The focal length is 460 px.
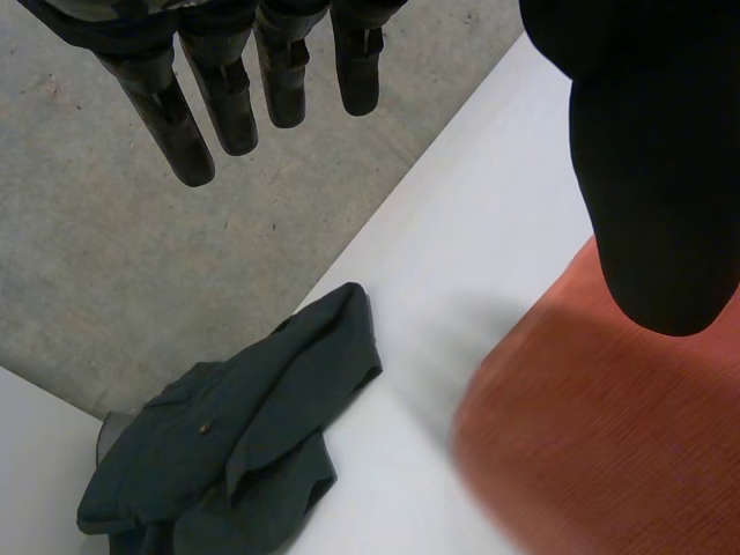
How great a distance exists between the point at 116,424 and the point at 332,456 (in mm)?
345

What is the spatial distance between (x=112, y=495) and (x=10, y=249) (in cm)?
35.6

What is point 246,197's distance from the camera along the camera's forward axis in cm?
62.8

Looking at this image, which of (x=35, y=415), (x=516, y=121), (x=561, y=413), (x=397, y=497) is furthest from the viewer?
(x=35, y=415)

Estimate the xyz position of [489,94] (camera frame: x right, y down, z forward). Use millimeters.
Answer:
(158, -250, 603)

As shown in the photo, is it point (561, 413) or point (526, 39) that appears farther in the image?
point (526, 39)

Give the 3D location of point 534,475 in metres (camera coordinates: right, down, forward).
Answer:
(0.067, 0.080, 0.186)

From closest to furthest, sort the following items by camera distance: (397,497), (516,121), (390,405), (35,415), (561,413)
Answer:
(561,413), (397,497), (390,405), (516,121), (35,415)

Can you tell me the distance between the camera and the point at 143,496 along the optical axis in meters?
0.401

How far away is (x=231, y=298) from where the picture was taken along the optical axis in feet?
2.130

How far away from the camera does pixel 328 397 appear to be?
0.355 m

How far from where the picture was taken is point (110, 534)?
0.439 metres

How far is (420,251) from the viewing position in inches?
17.02

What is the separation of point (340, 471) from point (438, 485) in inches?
3.61

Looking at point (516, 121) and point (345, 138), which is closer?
point (516, 121)

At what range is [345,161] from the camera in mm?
656

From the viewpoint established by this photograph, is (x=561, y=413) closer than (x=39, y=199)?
Yes

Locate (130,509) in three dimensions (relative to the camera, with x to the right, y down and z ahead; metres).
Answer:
(-0.214, 0.203, 0.399)

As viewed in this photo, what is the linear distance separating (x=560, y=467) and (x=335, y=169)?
545 millimetres

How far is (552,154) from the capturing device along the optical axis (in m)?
0.350

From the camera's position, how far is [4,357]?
58.4 cm

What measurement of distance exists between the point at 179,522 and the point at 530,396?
307mm

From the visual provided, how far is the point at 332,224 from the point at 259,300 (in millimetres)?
153
